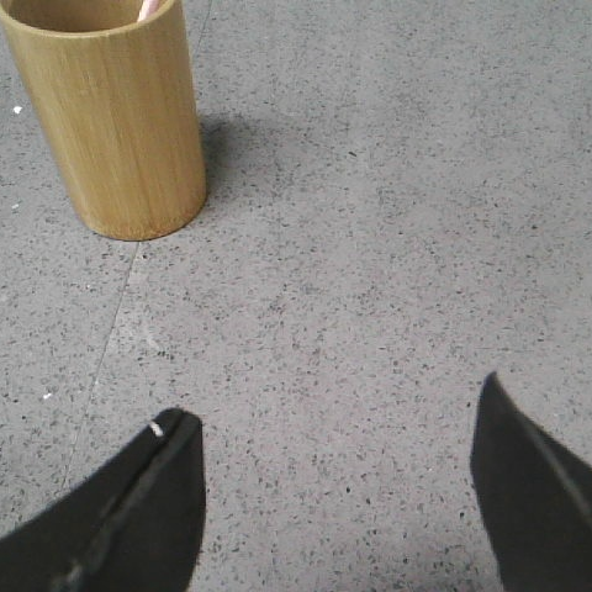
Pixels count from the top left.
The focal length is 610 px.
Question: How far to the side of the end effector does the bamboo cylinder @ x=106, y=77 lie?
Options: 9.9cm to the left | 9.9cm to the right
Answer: 9.9cm to the left

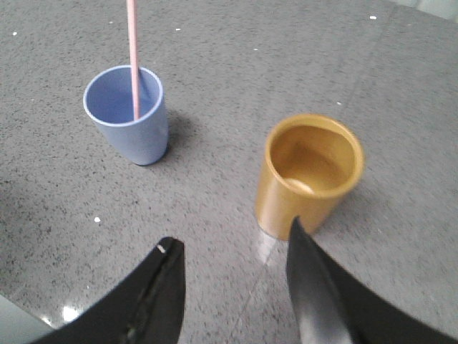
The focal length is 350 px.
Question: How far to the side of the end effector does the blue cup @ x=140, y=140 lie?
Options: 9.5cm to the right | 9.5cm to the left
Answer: 9.5cm to the left

